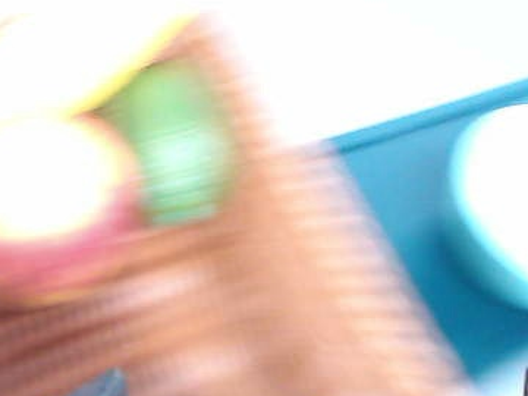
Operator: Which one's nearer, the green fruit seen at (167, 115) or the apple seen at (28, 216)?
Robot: the apple
